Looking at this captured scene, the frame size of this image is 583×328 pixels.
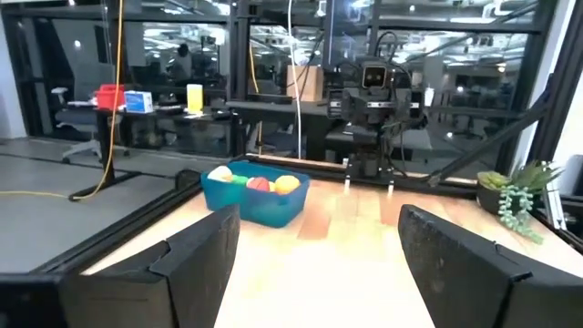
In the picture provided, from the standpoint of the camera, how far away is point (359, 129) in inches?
28.32

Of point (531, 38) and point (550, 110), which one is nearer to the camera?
point (550, 110)

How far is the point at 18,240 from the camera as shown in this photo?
1719 mm

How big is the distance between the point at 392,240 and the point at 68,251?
0.47 metres

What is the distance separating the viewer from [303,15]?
3.03 meters

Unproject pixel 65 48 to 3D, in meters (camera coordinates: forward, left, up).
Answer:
(3.389, 2.661, 1.374)

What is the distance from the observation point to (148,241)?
44.3 centimetres

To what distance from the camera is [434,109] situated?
10.699ft

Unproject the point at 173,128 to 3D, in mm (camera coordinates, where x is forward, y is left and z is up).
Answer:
(3675, 1507, 487)

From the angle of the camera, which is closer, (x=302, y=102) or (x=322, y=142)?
(x=322, y=142)

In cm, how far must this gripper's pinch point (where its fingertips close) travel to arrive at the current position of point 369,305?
28.7

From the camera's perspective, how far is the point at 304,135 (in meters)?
1.09

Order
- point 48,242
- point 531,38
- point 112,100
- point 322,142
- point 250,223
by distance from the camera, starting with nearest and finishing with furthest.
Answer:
point 250,223, point 322,142, point 48,242, point 112,100, point 531,38

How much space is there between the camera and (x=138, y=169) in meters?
3.10

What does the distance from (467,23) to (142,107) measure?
315.3 centimetres

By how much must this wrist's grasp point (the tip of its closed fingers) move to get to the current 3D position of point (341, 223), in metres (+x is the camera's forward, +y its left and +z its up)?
(0.433, -0.076, -0.085)

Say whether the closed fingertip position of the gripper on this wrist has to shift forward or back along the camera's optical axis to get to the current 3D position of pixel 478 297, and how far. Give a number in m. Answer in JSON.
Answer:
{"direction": "back", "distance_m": 0.043}

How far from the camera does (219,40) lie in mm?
3262

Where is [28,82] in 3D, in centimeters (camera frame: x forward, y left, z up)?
(350.1, 318.3, 101.4)

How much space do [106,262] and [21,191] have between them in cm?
275.5

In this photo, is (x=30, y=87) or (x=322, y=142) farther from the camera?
(x=30, y=87)

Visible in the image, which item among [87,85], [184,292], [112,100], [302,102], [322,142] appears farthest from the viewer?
[87,85]

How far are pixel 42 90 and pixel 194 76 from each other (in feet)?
6.22

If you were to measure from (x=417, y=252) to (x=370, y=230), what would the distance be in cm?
44.9

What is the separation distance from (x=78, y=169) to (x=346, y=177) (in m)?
3.16

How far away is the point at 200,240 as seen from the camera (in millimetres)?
74

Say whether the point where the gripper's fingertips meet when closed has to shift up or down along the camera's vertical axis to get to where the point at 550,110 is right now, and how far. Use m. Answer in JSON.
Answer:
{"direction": "up", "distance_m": 0.137}
